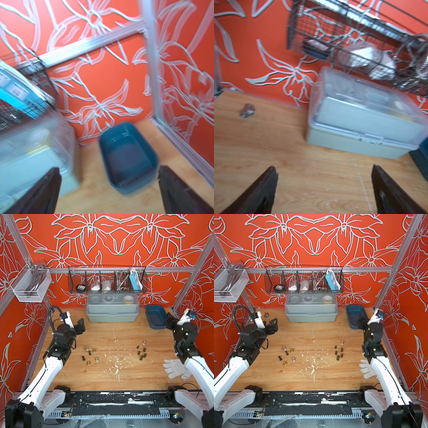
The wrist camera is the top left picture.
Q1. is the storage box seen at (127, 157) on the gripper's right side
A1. Yes.

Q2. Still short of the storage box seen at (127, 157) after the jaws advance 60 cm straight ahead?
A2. No.

